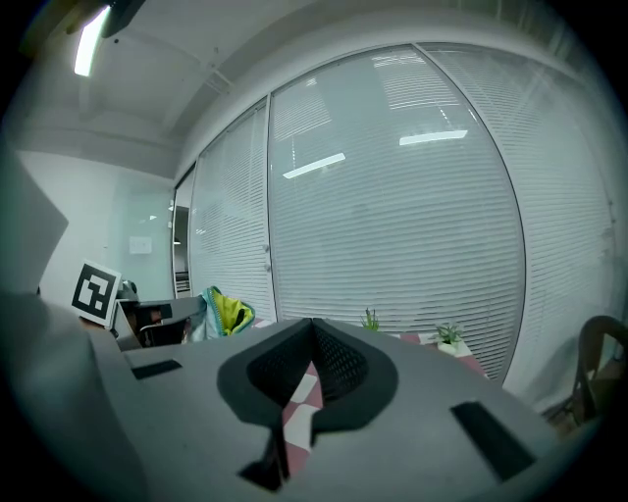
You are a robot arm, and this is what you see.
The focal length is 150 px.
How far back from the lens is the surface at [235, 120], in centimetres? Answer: roughly 94.2 cm
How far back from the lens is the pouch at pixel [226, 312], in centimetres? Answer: roughly 20.7 cm
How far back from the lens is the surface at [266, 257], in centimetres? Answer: roughly 70.7 cm
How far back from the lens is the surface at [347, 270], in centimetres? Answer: roughly 56.2 cm
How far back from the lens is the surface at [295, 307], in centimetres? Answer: roughly 66.5 cm
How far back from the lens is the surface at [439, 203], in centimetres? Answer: roughly 41.1 cm
